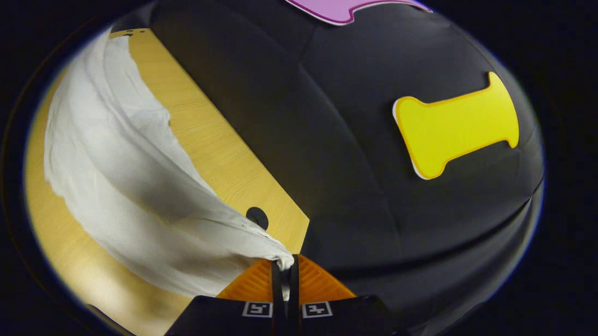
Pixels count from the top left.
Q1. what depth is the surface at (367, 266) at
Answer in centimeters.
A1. roughly 38.1 centimeters

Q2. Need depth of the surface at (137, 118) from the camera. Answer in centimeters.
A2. roughly 17.1 centimeters

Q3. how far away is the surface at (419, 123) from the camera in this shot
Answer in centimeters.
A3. roughly 21.7 centimeters

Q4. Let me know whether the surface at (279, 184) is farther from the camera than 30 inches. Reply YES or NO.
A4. NO

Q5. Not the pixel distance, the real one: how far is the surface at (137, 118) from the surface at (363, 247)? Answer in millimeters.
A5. roughly 565 millimeters

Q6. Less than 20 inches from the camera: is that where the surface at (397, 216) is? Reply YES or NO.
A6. YES

